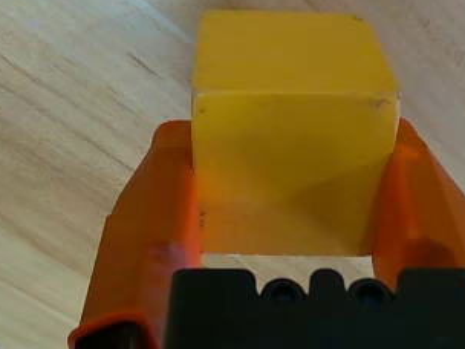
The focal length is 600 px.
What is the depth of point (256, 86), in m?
0.116
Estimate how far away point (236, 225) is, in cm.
13.1
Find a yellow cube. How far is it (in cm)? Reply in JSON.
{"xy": [294, 121], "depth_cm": 11.7}
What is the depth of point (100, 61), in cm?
16.4
